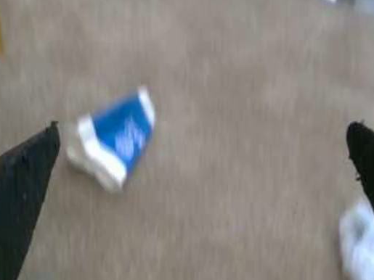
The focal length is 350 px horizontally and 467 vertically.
For this image, determine the depth of the spot at (102, 55).
A. 56.8 inches
B. 26.9 inches
C. 12.7 inches
B
At what distance from the camera does the blue-white carton located at (113, 137) appear?
A. 65.3 inches
B. 43.6 inches
C. 29.1 inches
D. 19.4 inches
D
Would the spot at (180, 191) be more than 10 inches from the camera in this shot?
A. Yes
B. No
A
Is it the spot at (208, 19) or the spot at (176, 221) that's farther from the camera?
A. the spot at (176, 221)
B. the spot at (208, 19)
B
